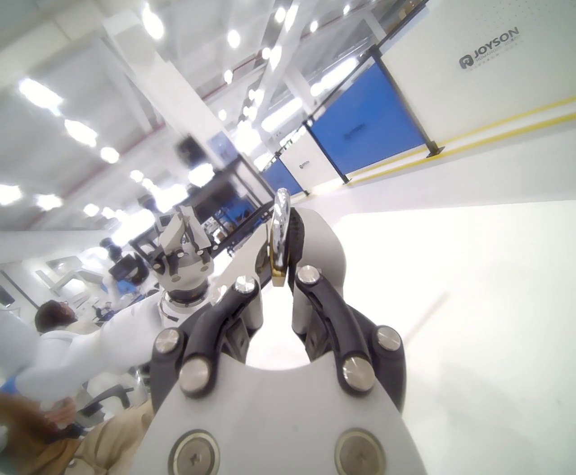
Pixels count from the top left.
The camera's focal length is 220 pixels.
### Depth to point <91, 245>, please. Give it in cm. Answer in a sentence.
Measured from the camera, point <91, 245> is 531 cm away.

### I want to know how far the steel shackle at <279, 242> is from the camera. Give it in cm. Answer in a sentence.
The steel shackle at <279, 242> appears at a camera distance of 12 cm.

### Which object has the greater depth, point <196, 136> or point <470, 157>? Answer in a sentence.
In terms of distance to the camera, between point <196, 136> and point <470, 157> the larger belongs to point <196, 136>.

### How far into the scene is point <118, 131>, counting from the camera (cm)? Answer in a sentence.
The camera sees point <118, 131> at a depth of 445 cm.

